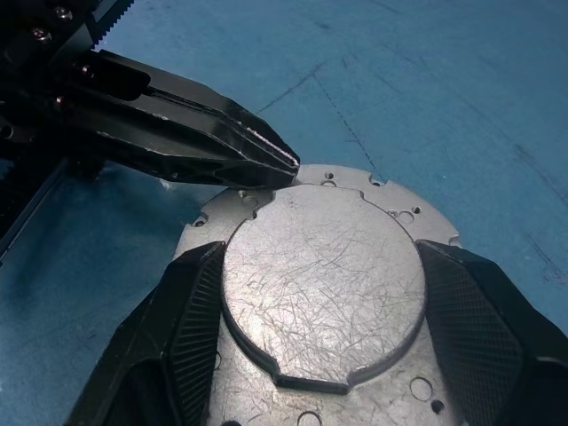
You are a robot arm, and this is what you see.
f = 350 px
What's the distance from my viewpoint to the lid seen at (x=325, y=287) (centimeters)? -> 9.4 cm
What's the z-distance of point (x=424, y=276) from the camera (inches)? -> 3.8 in
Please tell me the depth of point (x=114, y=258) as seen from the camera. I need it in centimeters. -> 13.6 cm
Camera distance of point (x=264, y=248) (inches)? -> 4.0 in
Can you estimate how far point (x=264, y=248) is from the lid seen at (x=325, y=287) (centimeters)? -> 2.0 cm
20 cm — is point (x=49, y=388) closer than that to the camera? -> yes
